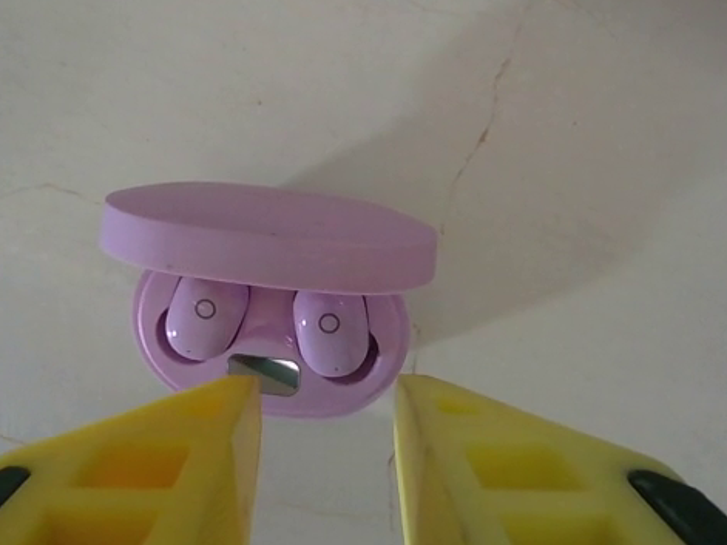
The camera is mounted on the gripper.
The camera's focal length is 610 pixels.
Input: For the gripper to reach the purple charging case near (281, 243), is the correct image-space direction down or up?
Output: up
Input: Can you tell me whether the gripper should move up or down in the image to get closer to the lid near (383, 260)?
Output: up
